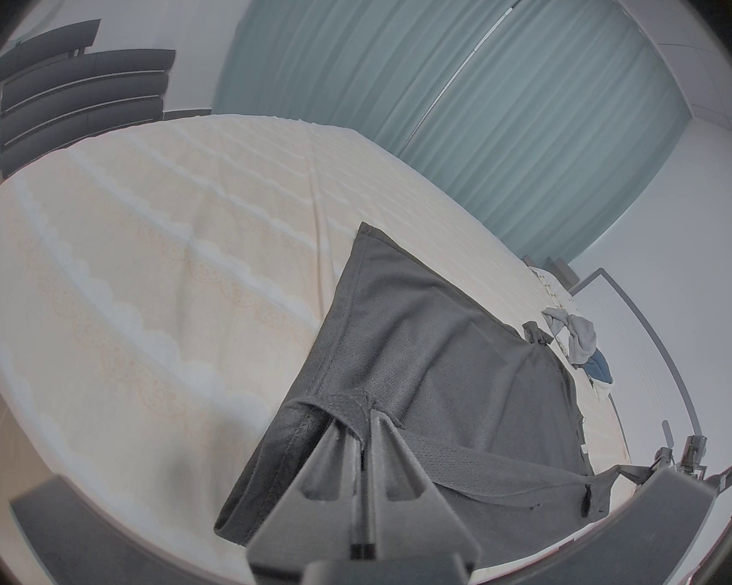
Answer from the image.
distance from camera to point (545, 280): 1.26 meters
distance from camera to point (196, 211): 0.16 meters
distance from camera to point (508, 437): 0.18 meters
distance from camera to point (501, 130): 1.11 meters
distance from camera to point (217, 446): 0.08 meters
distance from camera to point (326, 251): 0.21 meters
